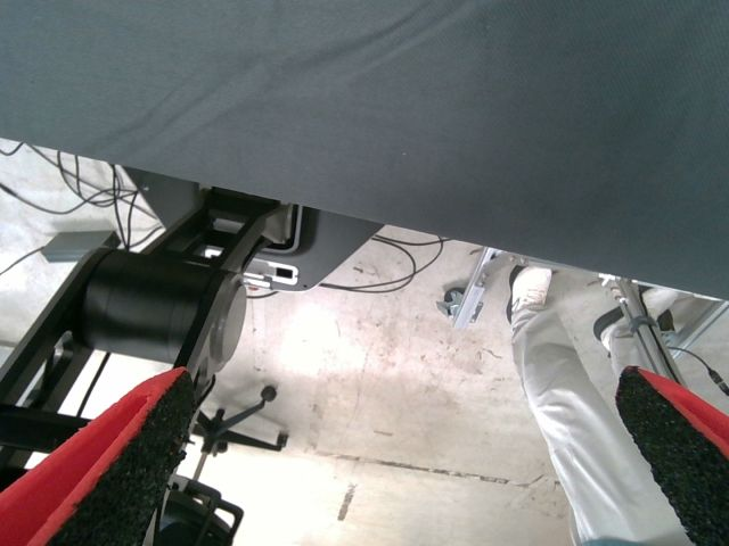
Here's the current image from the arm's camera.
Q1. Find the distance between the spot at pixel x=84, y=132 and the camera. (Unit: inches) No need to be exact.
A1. 7 in

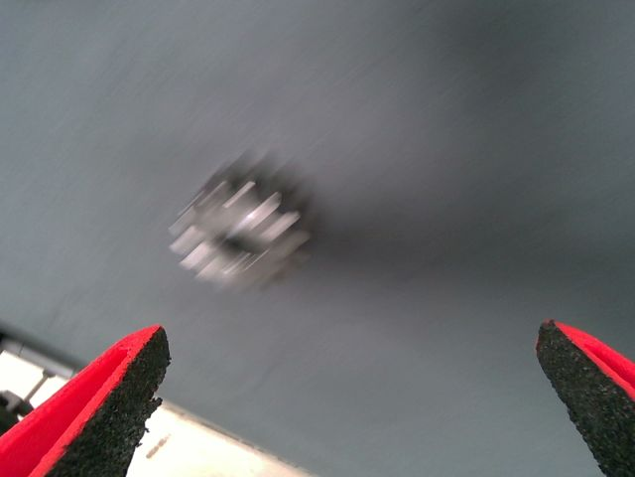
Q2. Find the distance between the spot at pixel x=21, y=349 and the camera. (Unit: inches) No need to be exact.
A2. 10 in

